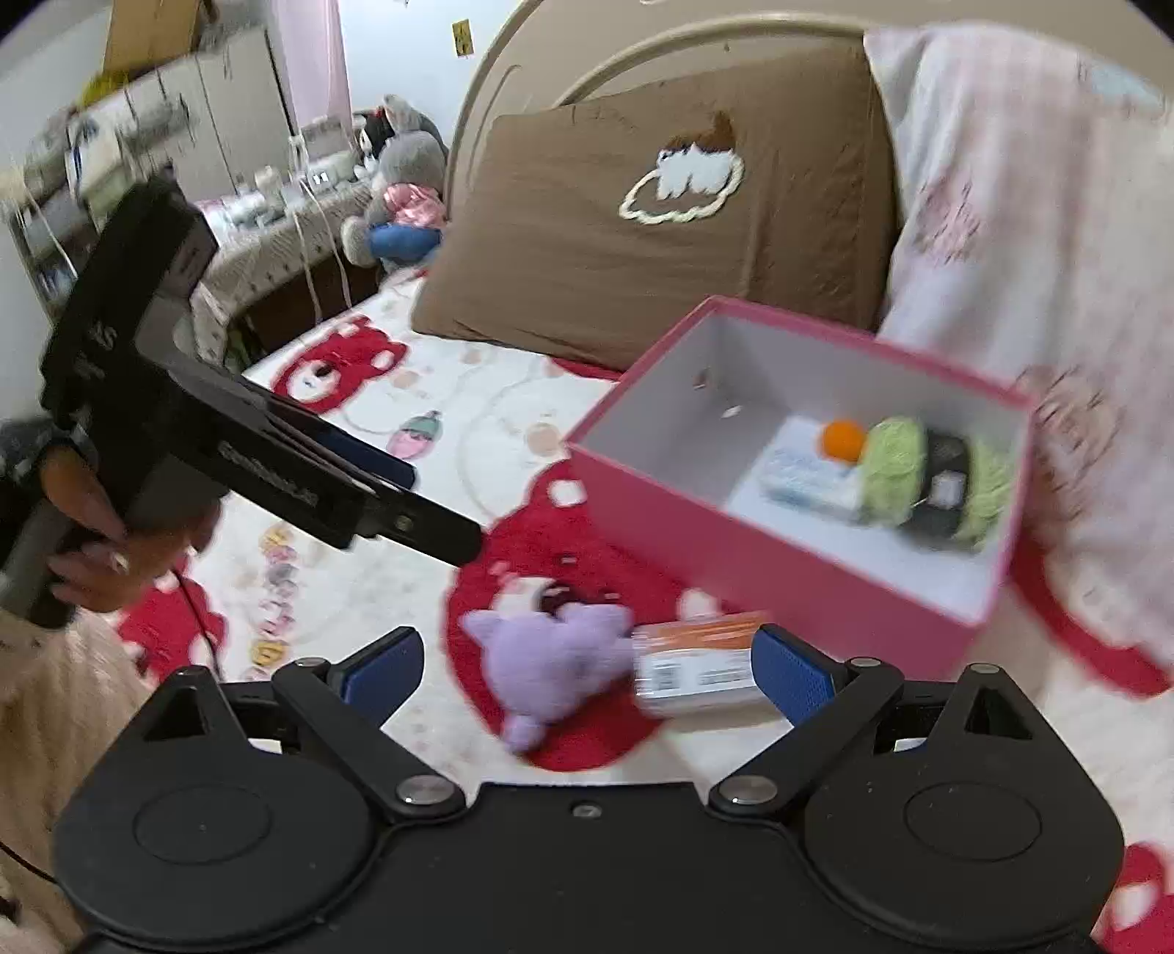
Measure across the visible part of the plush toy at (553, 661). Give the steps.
Real span ≈ 9.9 cm
Edges: (488, 685), (627, 635)
Span in the image = √((627 − 488)² + (685 − 635)²) = 148 px
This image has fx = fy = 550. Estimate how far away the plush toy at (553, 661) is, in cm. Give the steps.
Distance from the camera = focal length × real span / span in the image = 550 × 9.9 / 148 = 36.8 cm
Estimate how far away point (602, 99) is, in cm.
55.8
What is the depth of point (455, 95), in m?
0.928
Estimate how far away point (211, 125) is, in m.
1.695
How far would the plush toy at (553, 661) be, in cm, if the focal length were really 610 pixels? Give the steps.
Distance from the camera = focal length × real span / span in the image = 610 × 9.9 / 148 = 40.8 cm
